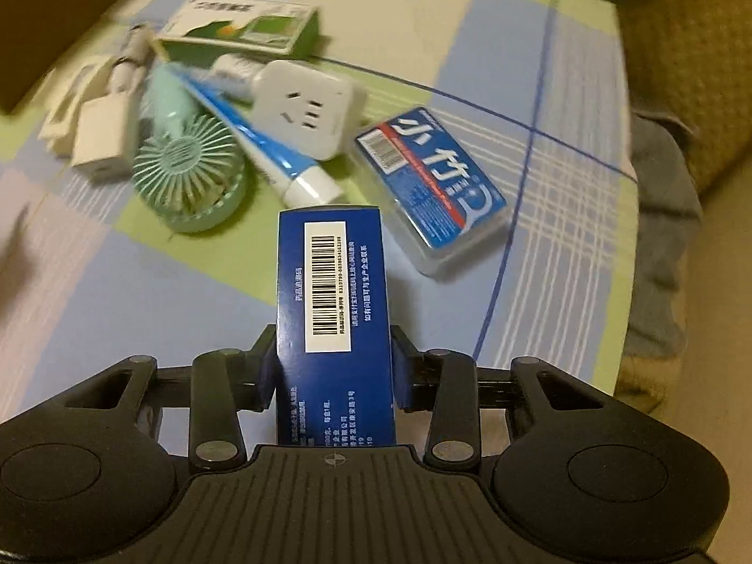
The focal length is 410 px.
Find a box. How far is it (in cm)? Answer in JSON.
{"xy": [333, 392], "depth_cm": 11.0}
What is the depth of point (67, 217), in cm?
23.1
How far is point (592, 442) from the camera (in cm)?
5.2
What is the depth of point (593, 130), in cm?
24.7
